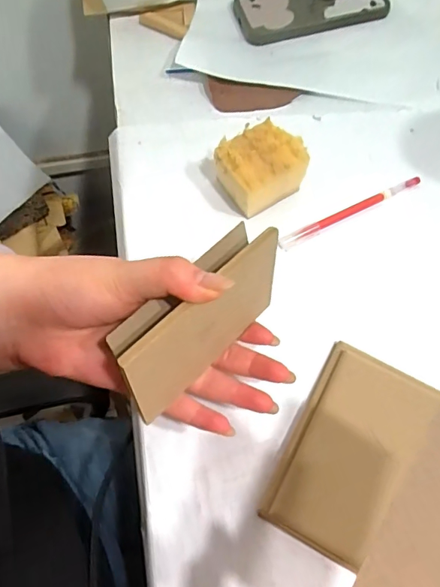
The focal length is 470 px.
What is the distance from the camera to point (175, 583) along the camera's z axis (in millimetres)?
299

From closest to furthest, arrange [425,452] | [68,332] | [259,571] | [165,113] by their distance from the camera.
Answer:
[425,452], [68,332], [259,571], [165,113]

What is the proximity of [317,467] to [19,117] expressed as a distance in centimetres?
73.3

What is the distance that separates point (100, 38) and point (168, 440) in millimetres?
583

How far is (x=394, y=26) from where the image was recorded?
1.709 feet

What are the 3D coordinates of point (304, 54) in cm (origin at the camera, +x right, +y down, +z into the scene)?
(9.0, -25.5, 49.4)

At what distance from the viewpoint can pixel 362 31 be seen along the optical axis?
1.687 ft

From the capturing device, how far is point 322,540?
11.55 inches

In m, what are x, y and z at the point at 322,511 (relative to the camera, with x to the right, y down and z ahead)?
(0.064, 0.136, 0.296)

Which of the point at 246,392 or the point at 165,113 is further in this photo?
the point at 165,113

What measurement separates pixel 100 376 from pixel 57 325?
0.043m

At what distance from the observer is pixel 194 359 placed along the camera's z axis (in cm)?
29.1

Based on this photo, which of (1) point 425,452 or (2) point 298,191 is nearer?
(1) point 425,452

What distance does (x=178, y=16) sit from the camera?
539 mm

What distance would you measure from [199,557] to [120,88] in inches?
17.41

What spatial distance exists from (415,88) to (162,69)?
0.263 metres

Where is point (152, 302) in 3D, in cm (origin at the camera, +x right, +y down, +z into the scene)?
(-3.8, 0.5, 25.9)

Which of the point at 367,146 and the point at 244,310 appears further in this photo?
the point at 367,146

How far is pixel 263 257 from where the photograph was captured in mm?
283

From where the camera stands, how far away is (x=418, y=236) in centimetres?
40.9

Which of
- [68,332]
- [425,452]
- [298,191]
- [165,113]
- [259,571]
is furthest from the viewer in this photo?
[165,113]

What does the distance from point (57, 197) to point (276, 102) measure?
0.485 meters

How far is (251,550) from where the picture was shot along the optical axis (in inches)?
12.14
